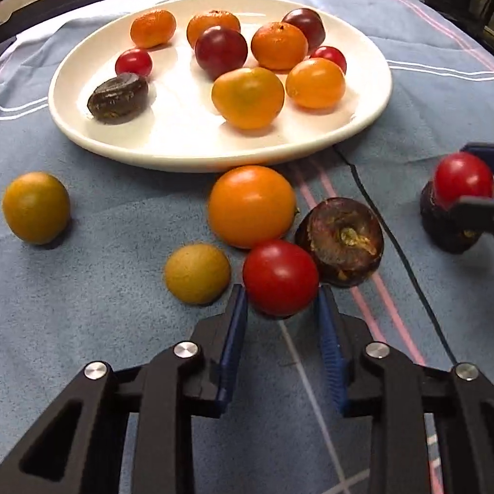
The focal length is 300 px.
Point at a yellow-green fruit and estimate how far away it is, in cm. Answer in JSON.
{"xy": [196, 270], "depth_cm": 11.1}
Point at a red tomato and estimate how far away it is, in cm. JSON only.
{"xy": [280, 276], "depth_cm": 10.8}
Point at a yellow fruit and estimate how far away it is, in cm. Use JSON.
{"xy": [36, 204], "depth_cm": 11.0}
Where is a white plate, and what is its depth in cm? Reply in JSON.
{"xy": [182, 133], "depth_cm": 16.9}
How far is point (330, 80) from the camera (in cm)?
17.3
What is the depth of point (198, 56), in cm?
18.4
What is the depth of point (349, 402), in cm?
6.4
